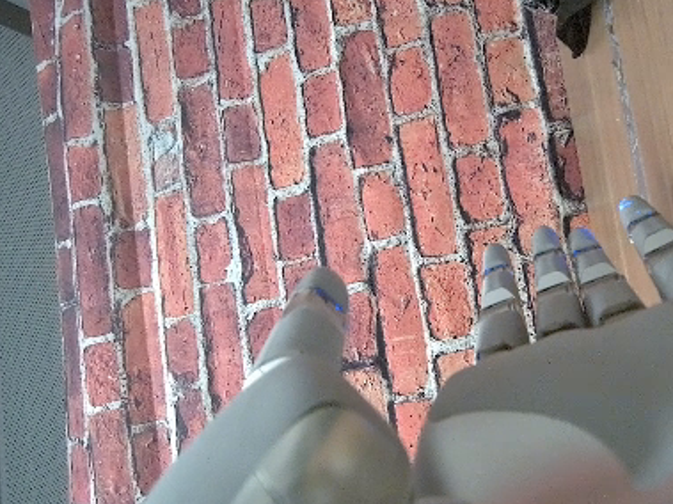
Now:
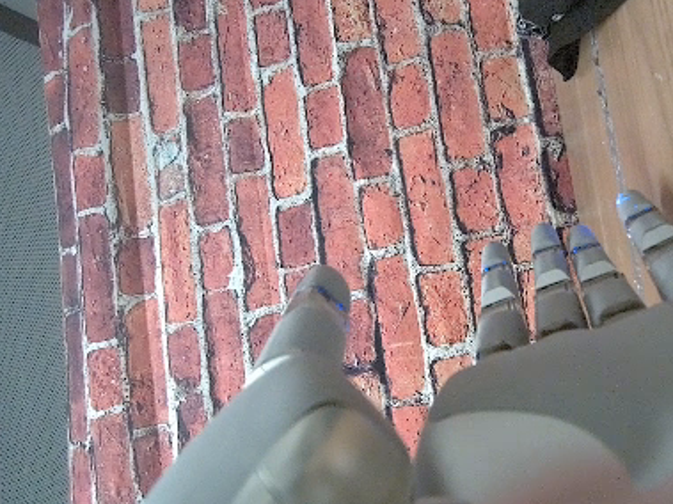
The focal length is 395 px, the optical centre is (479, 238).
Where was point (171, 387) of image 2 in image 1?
[169, 383]
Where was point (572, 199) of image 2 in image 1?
[580, 187]
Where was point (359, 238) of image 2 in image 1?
[359, 229]
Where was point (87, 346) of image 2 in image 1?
[84, 341]
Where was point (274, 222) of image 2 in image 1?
[272, 213]
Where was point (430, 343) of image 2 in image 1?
[433, 336]
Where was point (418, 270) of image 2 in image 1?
[420, 262]
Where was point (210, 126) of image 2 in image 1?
[205, 115]
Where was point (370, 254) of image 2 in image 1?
[370, 245]
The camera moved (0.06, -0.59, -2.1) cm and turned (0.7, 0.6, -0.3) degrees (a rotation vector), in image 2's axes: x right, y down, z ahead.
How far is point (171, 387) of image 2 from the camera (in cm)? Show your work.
Match in image 1: (169, 383)
Lens distortion: small, but non-square pixels can throw off triangulation
Depth by eye: about 60.4 cm
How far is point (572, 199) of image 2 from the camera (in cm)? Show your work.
Match in image 1: (580, 187)
Lens distortion: small
With the camera's turn undone = (580, 187) rotated by (-0.7, -0.6, 0.3) degrees = (576, 193)
Disparity in y = 193 - 199 = -6 px, too small to triangulate
Depth by eye: about 54.2 cm
